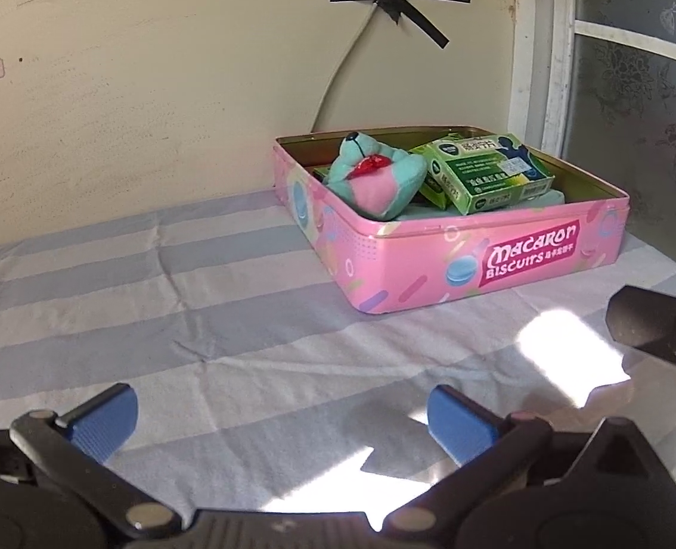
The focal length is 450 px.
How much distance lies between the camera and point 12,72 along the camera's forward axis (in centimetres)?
34.7

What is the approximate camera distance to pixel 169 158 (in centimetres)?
48.5

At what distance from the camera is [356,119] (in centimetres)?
56.8

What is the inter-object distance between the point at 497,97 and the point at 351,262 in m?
0.509

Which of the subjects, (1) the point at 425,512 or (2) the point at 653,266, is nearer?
(1) the point at 425,512

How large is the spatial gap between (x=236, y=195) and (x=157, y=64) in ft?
0.635

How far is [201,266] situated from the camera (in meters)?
0.373

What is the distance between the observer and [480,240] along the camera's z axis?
1.017 feet

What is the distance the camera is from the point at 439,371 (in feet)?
0.860

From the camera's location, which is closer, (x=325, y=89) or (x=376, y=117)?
(x=325, y=89)

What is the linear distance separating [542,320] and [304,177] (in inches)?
9.10

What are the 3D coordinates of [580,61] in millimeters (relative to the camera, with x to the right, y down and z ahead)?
(394, -332, 568)

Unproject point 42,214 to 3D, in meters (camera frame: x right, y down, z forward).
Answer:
(-0.347, -0.075, 0.438)

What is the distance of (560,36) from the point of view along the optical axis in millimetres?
570

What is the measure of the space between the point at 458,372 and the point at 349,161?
8.01 inches

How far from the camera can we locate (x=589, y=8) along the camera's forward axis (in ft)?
1.678

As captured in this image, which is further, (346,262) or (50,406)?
(346,262)

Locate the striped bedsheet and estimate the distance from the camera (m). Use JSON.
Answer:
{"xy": [112, 306], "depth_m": 0.317}
